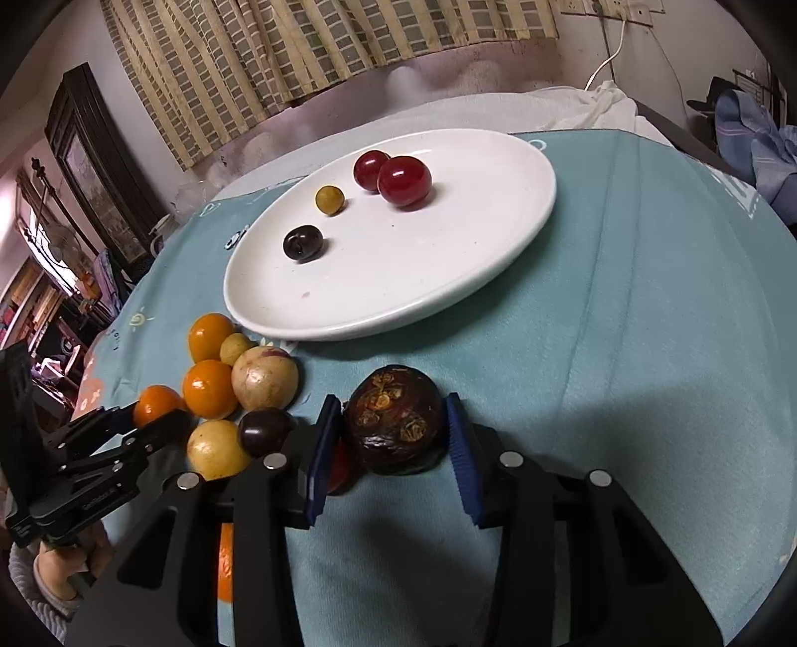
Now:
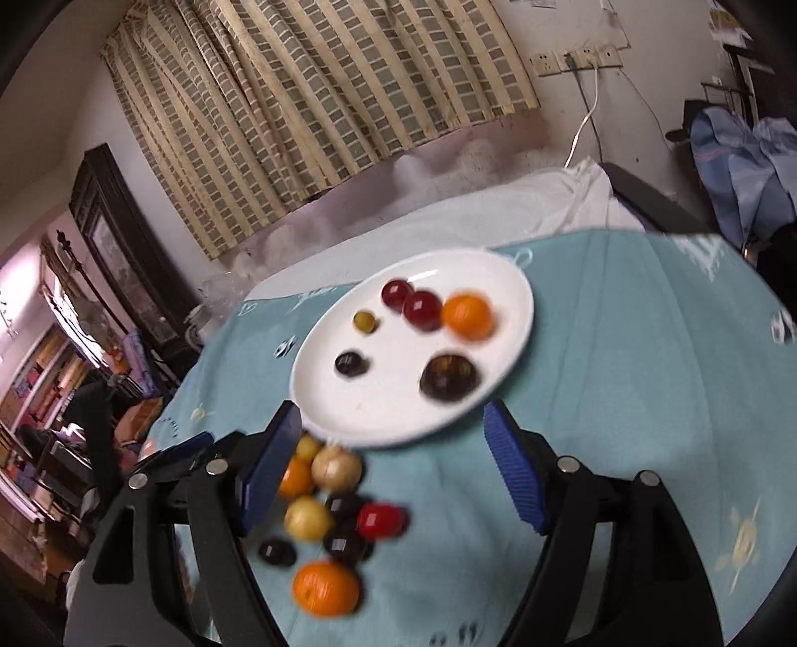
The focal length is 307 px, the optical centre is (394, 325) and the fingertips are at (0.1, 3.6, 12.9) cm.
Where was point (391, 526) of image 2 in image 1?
[334, 471]
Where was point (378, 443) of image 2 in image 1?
[324, 336]
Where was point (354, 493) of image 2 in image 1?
[285, 413]
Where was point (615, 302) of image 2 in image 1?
[658, 199]
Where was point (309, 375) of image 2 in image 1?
[251, 261]
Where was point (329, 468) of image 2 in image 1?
[250, 375]
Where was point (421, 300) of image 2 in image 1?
[402, 169]
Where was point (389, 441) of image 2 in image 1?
[339, 334]
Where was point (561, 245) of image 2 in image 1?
[583, 138]
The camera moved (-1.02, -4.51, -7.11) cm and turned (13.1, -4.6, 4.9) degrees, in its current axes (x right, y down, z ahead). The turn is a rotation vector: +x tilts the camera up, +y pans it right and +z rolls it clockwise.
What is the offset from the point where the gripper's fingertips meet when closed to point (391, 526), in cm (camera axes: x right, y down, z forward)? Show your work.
In image 1: (334, 471)
Lens distortion: too large to triangulate
Depth by eye ≈ 16.7 cm
Right of the camera ≈ -0.2 cm
Down from the camera ≈ 12.9 cm
Offset = (right, down, depth) - fingertips = (-0.2, 12.9, 16.7) - (0.1, 3.6, 12.9) = (-0.3, 9.3, 3.8) cm
Is that point where the fingertips would close? no
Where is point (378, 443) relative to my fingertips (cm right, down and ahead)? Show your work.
In image 1: (324, 336)
Lens distortion: too large to triangulate
Depth by eye ≈ 20.1 cm
Right of the camera ≈ -1.1 cm
Down from the camera ≈ 8.1 cm
Offset = (right, down, depth) - fingertips = (-1.1, 8.1, 20.1) - (0.1, 3.6, 12.9) = (-1.2, 4.5, 7.2) cm
Is that point where the fingertips would close? no
